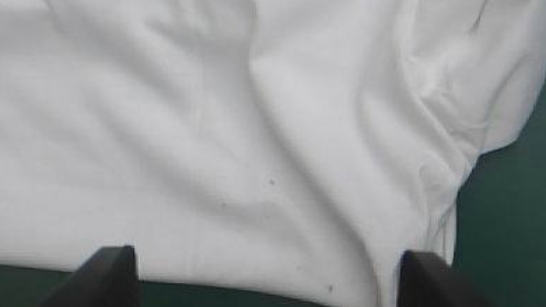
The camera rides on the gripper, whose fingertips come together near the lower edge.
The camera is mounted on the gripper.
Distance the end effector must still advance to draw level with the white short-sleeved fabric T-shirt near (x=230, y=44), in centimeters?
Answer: 23.2 cm
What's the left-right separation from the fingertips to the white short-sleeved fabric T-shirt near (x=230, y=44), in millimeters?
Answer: 16 mm to the left
